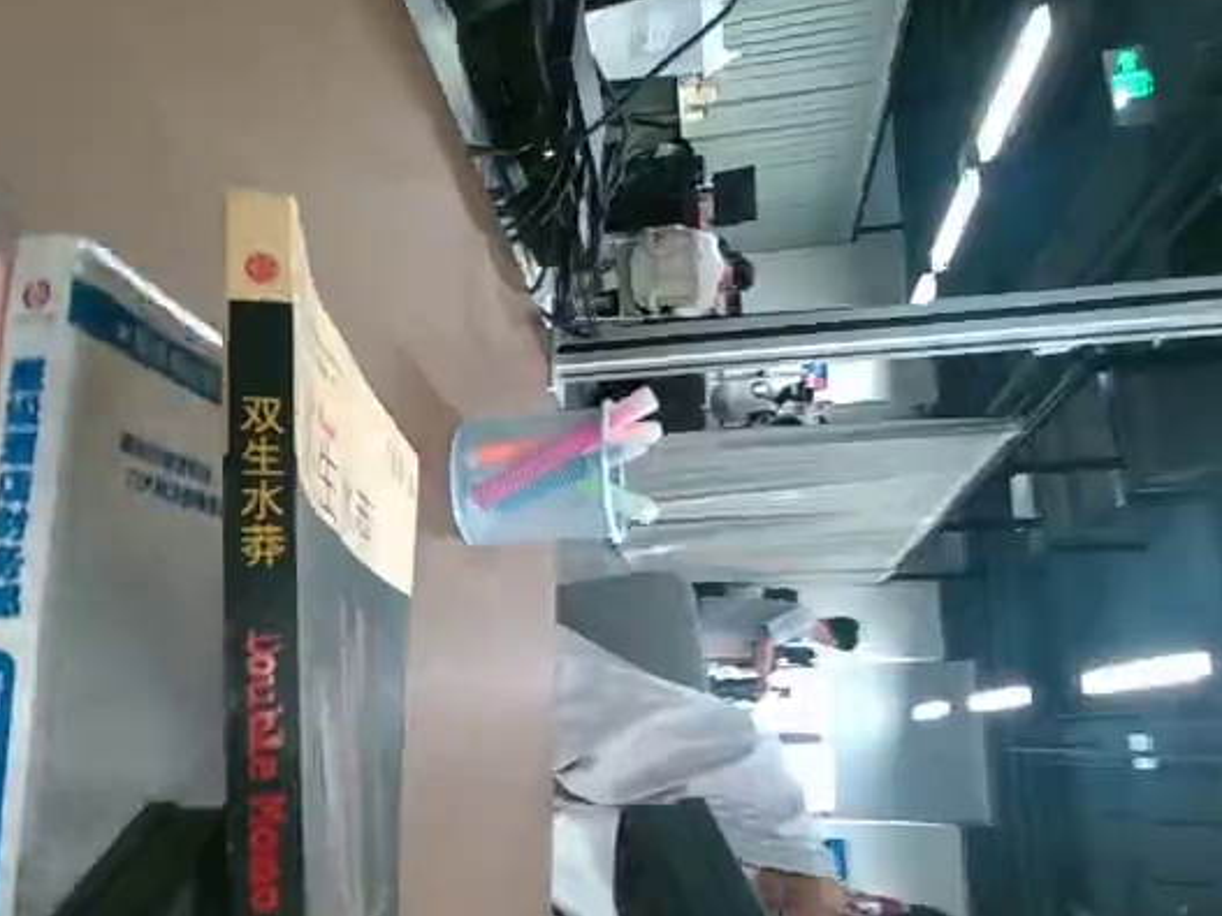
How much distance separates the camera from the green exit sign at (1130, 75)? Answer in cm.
368.7 cm.
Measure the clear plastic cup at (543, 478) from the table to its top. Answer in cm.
9.1 cm.
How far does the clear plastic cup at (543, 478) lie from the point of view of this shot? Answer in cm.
54.1 cm.
